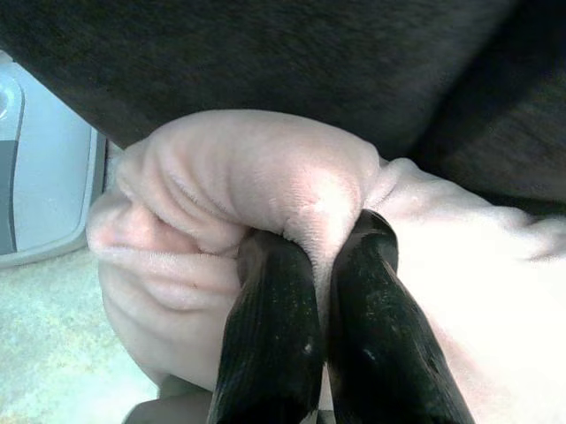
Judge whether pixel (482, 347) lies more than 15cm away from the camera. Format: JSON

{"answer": false}

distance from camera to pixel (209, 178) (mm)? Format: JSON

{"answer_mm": 95}

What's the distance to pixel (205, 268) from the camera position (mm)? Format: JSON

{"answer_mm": 104}

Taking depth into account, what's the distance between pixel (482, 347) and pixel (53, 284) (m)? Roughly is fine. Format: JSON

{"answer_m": 0.43}

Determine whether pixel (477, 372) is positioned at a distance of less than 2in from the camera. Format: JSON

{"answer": false}

